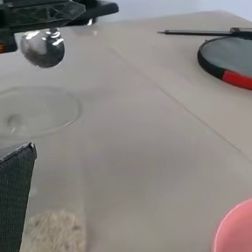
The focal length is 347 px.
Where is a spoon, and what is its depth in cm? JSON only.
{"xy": [43, 47], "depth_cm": 34.6}
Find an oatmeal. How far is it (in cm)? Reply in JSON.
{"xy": [52, 242], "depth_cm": 26.9}
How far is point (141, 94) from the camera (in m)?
0.482
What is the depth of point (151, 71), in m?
0.552
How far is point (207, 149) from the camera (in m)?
0.378
